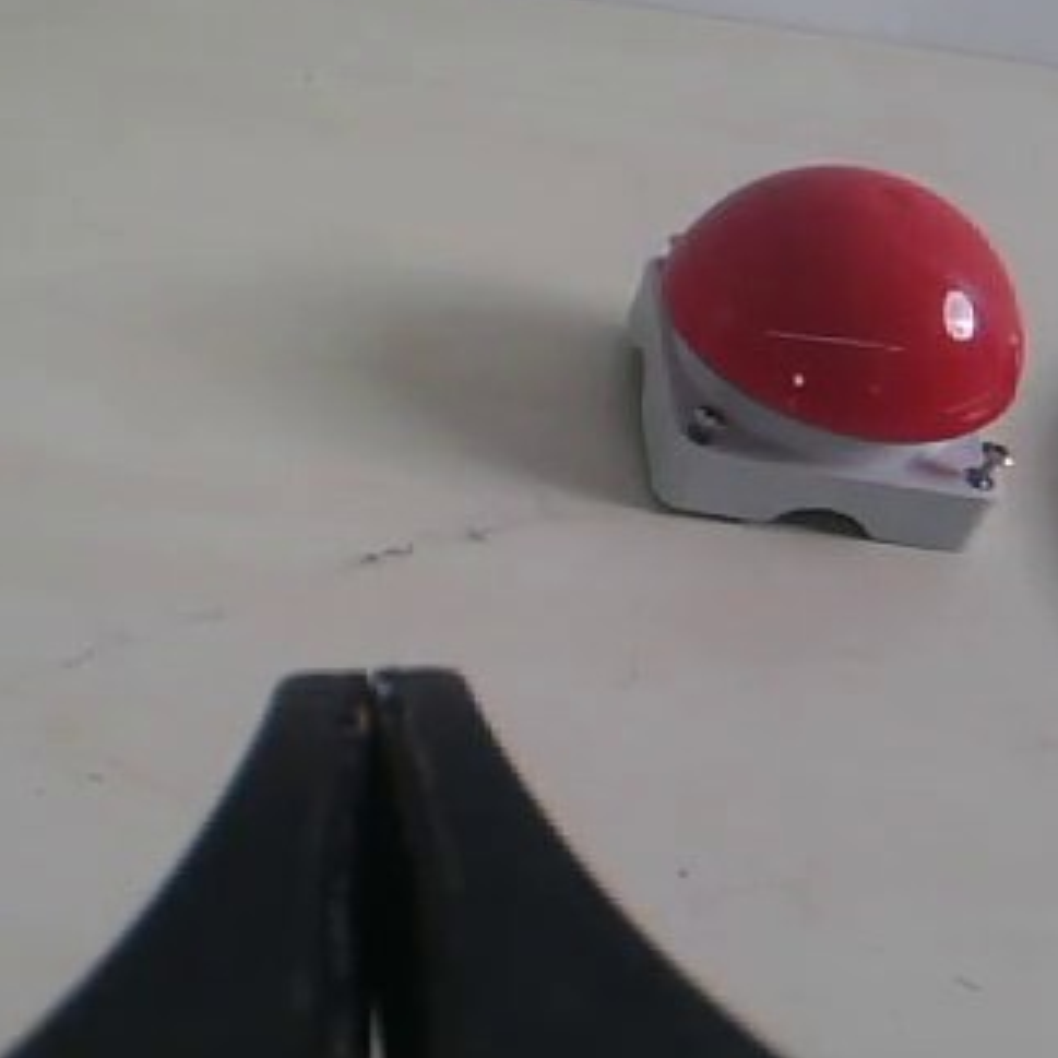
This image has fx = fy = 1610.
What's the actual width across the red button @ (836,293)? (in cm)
8.1 centimetres
